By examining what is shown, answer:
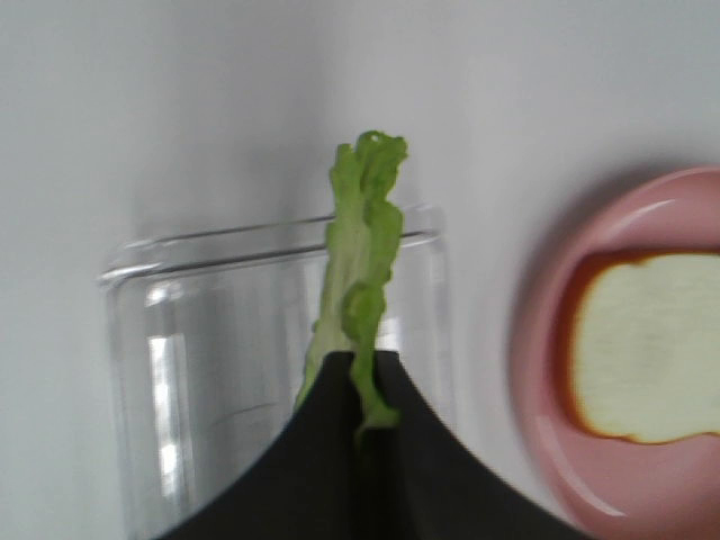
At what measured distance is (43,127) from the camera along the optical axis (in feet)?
0.786

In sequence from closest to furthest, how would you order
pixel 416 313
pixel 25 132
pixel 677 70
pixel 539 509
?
1. pixel 539 509
2. pixel 25 132
3. pixel 416 313
4. pixel 677 70

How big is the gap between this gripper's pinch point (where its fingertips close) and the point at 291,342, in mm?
153

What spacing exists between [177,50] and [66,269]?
0.109 metres

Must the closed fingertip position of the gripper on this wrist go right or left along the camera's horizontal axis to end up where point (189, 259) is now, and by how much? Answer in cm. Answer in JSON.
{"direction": "left", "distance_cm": 7.7}

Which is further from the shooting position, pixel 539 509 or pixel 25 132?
pixel 25 132

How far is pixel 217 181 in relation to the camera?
10.18 inches

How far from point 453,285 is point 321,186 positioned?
0.286 ft

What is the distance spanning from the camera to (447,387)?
0.293 m

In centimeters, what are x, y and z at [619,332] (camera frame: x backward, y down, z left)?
(-28.3, 4.4, -13.3)

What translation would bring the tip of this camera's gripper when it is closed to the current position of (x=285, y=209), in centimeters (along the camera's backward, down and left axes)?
(-14.6, -4.9, 3.5)

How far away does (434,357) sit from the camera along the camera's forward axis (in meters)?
0.290

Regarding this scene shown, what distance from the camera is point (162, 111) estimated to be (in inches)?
9.89

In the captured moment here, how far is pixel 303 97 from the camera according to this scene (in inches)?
10.49

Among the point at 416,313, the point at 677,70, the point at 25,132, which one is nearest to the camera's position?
the point at 25,132

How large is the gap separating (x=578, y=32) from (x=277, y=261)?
202 millimetres

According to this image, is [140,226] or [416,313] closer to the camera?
[140,226]

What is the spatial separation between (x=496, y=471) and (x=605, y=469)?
65mm

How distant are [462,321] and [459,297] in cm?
1.3

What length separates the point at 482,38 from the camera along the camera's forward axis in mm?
287

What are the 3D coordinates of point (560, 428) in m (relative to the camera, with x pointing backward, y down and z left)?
(-0.301, 0.098, -0.109)

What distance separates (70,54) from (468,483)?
246mm

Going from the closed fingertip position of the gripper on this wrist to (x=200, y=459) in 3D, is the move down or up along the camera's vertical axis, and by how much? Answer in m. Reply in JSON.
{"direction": "down", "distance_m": 0.068}

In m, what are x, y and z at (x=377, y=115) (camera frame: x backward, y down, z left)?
(-0.276, -0.065, -0.010)

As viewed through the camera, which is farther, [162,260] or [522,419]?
[522,419]

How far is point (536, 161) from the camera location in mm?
299

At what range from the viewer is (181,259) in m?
0.255
